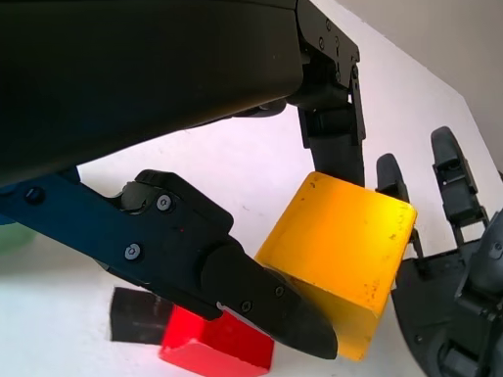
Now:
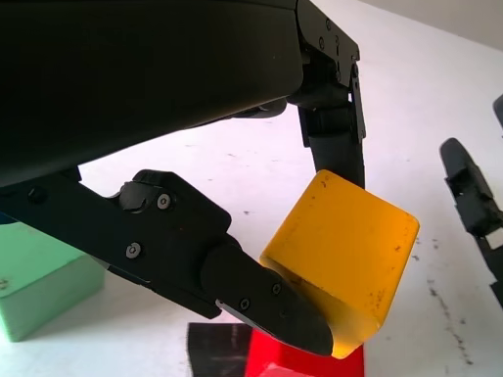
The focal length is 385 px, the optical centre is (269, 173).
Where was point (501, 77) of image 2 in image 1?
[436, 107]
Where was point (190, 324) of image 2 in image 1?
[116, 288]
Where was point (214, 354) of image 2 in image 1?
[135, 320]
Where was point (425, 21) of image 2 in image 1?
[389, 37]
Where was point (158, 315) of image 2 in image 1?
[84, 275]
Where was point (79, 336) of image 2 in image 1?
out of view
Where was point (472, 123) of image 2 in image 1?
[407, 145]
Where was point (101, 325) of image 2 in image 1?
[24, 276]
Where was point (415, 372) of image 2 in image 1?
[313, 359]
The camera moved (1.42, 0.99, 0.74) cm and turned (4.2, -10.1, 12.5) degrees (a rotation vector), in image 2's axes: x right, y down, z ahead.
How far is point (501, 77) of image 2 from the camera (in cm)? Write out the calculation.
Same point in image 1: (436, 107)
Lens distortion: small
Without the rotation = (436, 107) rotated by (-4.2, 10.1, -12.5) degrees = (503, 86)
Parallax in y = 86 − 77 = 9 px, too small to triangulate
Depth ≈ 55.7 cm
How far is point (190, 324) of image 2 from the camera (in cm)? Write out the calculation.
Same point in image 1: (116, 288)
Lens distortion: small
Without the rotation = (116, 288) rotated by (-4.2, 10.1, -12.5) degrees = (217, 336)
Parallax in x = 217 − 190 = 27 px
Pixels from centre = 217 − 269 = -52 px
Depth = (focal length × move right − pixels from centre × move ahead) ÷ parallax = (385 × 1.42 − (-52) × 0.74) ÷ 27 = (546.7 − (-38.48)) ÷ 27 = 585.18 ÷ 27 = 21.7 cm
